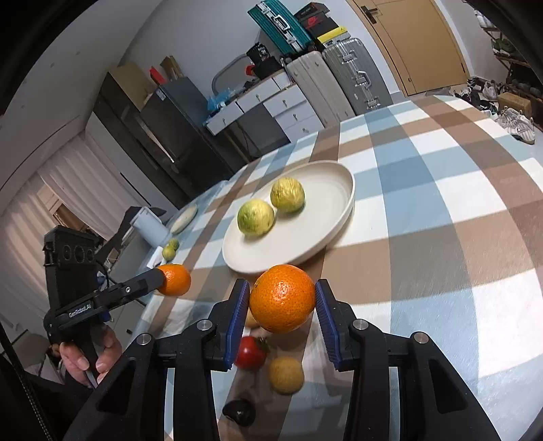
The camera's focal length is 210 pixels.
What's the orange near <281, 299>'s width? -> around 1.5 inches
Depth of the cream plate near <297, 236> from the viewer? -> around 9.6 inches
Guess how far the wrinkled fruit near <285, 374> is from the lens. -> around 4.6 inches
